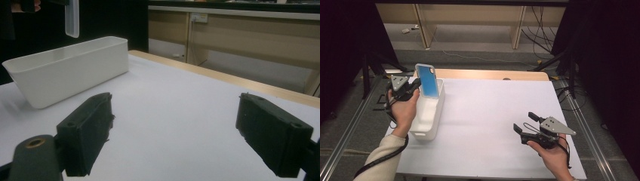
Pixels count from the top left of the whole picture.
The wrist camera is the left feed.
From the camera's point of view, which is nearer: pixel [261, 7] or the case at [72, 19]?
Pretty sure it's the case at [72, 19].
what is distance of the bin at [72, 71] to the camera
I'd estimate 36.6cm.
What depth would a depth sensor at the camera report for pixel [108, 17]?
The camera is 114.8cm from pixel [108, 17].
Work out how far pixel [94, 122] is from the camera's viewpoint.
Maybe 7.6cm.
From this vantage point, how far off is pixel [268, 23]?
Roughly 132.5cm.
